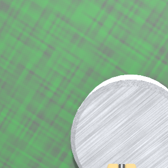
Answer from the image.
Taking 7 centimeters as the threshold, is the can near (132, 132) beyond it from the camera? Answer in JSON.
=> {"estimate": true}
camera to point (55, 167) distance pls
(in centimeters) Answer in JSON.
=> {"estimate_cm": 21.6}
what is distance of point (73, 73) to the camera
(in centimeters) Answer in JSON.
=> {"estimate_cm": 19.9}
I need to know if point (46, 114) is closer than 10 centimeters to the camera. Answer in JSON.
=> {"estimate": false}
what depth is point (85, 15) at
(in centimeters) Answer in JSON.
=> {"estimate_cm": 19.0}
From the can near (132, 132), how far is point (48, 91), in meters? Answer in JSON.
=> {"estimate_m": 0.079}
